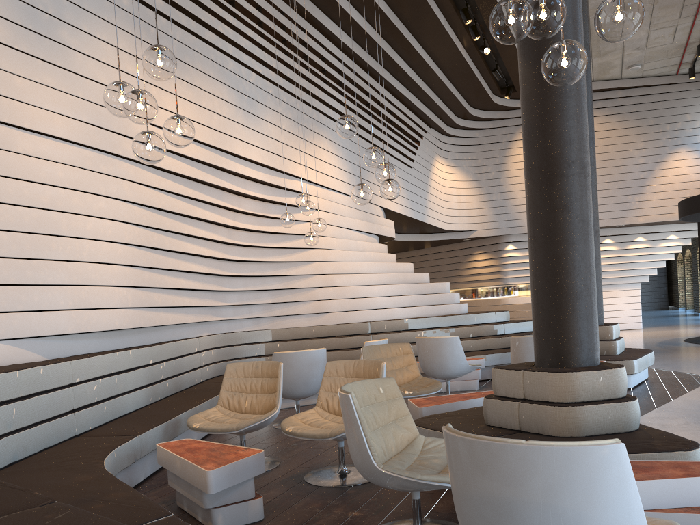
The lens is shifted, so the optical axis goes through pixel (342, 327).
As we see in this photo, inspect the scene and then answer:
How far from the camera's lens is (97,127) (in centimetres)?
477

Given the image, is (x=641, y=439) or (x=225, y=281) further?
(x=225, y=281)

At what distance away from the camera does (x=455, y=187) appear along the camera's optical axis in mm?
15266

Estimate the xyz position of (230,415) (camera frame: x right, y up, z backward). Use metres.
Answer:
(-0.87, -0.68, -4.67)

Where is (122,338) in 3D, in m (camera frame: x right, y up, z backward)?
(-1.94, -0.10, -5.30)

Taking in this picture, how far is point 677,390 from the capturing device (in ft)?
21.6

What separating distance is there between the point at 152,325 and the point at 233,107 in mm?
2619

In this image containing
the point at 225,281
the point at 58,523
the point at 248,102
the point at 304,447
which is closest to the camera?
the point at 58,523

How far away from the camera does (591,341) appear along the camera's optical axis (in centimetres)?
352

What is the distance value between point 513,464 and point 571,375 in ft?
6.13

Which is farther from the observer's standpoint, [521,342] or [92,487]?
[521,342]

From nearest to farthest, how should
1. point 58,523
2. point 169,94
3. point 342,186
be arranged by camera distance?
point 58,523, point 169,94, point 342,186

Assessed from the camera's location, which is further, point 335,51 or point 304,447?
point 335,51

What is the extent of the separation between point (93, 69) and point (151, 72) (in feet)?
7.30

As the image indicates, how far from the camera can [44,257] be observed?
4256mm

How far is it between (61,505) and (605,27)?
8.35 ft

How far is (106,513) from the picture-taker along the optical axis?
2462mm

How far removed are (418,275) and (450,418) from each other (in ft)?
19.3

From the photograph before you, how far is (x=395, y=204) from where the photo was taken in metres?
11.5

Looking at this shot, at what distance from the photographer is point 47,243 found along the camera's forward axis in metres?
4.29

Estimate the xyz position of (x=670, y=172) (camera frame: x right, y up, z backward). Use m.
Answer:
(7.93, 3.75, -14.57)

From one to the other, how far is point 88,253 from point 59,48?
1.52 meters

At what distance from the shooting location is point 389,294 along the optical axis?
9139 millimetres
